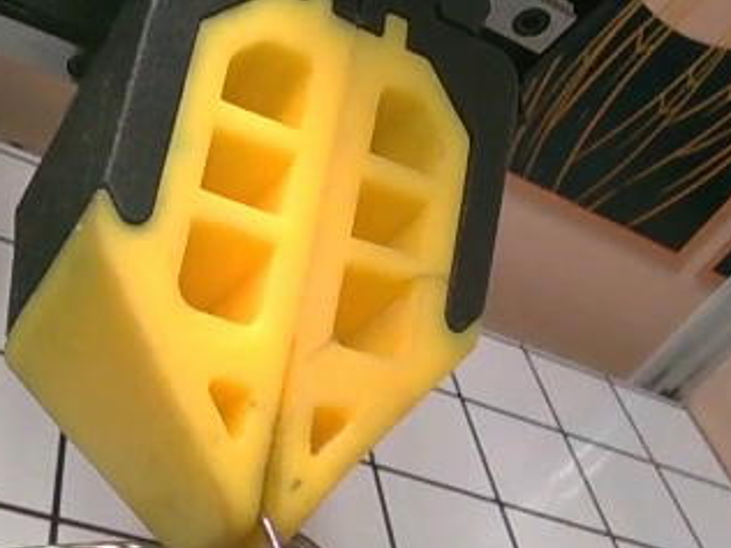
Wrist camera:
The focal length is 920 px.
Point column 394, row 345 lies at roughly 0.110 m from the camera.
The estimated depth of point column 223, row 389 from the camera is 0.096 m.
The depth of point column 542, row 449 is 0.703 m.
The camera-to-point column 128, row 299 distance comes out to 0.091 m.
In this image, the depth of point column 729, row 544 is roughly 0.750 m.
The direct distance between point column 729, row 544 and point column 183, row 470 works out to 0.747 m.
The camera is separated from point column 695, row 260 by 0.904 m.
